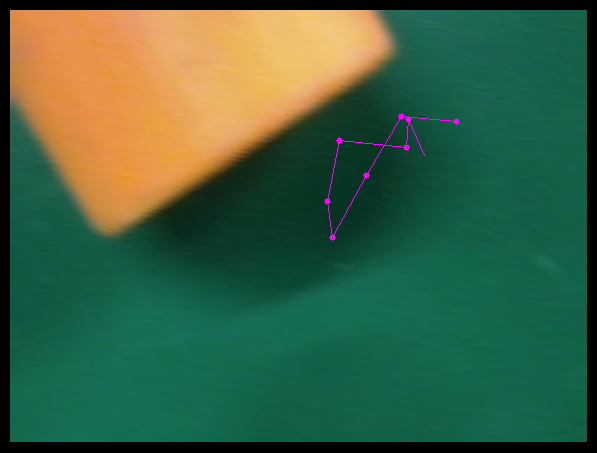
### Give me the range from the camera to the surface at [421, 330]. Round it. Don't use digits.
fourteen centimetres

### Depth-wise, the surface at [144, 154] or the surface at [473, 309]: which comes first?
the surface at [144, 154]

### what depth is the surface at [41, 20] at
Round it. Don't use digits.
ten centimetres

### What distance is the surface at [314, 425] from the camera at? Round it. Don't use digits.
fourteen centimetres

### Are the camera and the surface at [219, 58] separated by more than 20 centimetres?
nope

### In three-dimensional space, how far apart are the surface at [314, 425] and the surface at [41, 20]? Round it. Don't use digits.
seven centimetres

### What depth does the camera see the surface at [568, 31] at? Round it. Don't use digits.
fourteen centimetres

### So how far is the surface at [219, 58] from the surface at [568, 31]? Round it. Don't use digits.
six centimetres

